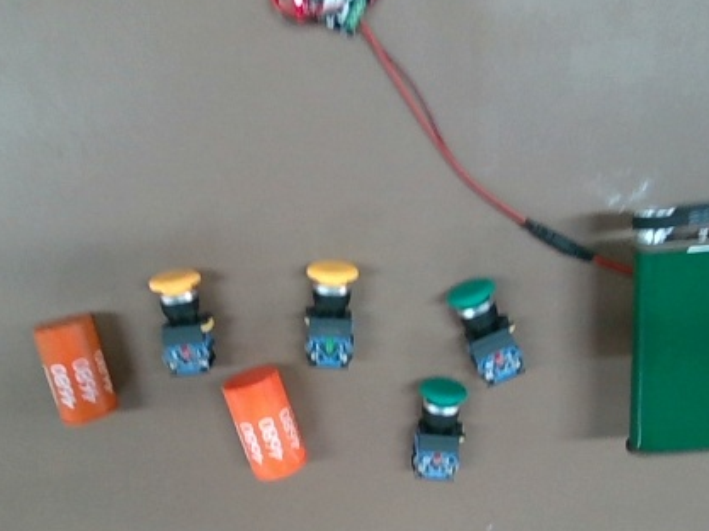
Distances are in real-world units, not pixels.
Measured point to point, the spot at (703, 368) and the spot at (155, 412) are 42.5 cm apart.
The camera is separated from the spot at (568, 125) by 49.6 cm.
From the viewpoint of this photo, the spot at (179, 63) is 48.8 cm away.
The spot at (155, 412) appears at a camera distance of 54.7 cm.
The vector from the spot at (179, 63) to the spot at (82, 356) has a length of 23.2 cm.
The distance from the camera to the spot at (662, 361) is 46.1 cm.
